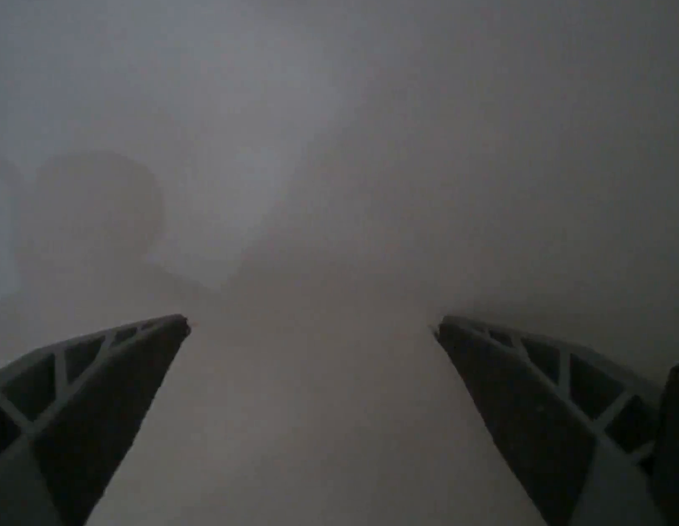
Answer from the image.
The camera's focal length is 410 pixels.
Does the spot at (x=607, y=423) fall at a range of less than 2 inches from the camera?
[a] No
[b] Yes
[a] No
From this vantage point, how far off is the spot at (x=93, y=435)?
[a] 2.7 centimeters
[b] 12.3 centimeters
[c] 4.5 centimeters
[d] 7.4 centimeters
[d] 7.4 centimeters
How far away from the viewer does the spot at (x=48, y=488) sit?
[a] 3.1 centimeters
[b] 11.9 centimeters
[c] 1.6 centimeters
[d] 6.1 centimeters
[d] 6.1 centimeters
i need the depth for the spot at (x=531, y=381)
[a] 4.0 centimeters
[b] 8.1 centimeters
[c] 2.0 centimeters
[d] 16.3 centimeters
[b] 8.1 centimeters
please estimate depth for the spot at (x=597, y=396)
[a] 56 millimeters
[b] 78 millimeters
[b] 78 millimeters
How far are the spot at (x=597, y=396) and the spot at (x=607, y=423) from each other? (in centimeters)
1.3 centimeters
